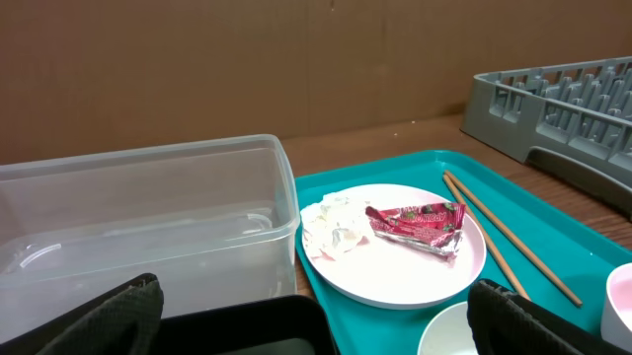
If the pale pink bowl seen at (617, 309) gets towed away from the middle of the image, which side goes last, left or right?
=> left
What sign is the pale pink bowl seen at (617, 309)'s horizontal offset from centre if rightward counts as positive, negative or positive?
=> positive
